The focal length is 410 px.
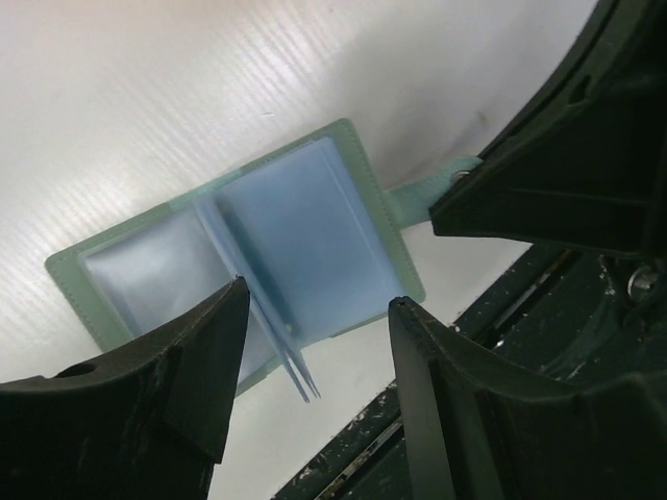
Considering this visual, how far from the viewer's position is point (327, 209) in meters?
0.20

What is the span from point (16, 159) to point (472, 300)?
0.26 m

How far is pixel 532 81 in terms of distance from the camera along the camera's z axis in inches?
9.76

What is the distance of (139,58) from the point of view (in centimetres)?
19.1

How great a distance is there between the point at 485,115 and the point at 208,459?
0.753ft

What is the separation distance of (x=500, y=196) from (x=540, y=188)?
0.01 m

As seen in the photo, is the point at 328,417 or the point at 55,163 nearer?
the point at 55,163

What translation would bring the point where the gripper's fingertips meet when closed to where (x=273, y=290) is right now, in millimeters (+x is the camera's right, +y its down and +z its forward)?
(-26, -1, 61)

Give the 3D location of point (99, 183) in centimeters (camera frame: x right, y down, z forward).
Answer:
(-11.4, -3.4, 19.4)

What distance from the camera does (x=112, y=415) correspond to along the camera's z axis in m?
0.06

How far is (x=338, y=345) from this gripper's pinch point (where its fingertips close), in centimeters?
9.6

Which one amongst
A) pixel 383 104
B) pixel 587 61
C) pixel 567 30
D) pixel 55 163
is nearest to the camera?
pixel 587 61

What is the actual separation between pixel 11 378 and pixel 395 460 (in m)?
0.22

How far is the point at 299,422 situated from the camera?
239 mm

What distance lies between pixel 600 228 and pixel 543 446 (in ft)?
0.44

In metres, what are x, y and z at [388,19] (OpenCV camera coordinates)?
(0.028, -0.128, 0.220)

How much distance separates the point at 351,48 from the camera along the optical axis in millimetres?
217

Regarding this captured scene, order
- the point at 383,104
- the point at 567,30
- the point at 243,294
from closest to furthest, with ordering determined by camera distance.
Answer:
the point at 243,294 < the point at 383,104 < the point at 567,30

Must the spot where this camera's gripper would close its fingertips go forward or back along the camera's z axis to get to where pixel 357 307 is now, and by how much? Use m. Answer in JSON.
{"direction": "forward", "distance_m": 0.067}

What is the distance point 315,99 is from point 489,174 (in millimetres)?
106

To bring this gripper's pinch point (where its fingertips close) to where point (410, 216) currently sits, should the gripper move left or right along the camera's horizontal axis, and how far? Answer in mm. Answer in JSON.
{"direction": "right", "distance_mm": 40}

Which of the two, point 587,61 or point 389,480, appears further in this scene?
point 389,480

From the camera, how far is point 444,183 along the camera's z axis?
0.17m

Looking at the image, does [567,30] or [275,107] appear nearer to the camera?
[275,107]

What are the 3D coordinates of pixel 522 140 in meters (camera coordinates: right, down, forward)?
(0.065, -0.040, 0.141)

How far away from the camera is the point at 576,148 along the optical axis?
137 millimetres

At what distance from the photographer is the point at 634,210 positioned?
0.14m
